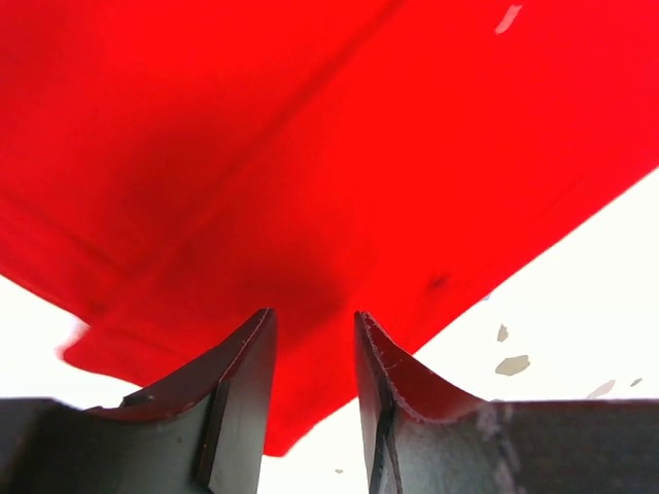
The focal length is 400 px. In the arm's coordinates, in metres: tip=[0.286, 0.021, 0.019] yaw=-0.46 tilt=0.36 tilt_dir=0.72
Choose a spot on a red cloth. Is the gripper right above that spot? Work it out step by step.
Red cloth: at (216, 160)
Going straight down, the gripper lands at: (310, 295)
Error right in the image ~ -0.029 m
Error up in the image ~ 0.056 m
Image right, in the arm's axes = (cos(yaw), sin(yaw)) = (cos(-0.46), sin(-0.46)) = (0.896, -0.444)
Image up, in the arm's axes = (-sin(yaw), cos(yaw)) = (0.444, 0.896)
Move = error right * image right + error up * image up = -0.029 * (0.896, -0.444) + 0.056 * (0.444, 0.896) = (-0.001, 0.063) m
Goal = tip + move = (0.286, 0.021) + (-0.001, 0.063) = (0.285, 0.084) m
Length of the move = sqrt((-0.001)**2 + 0.063**2) = 0.063 m
Lined up (within 0.02 m)? 0.063 >= 0.02, so no
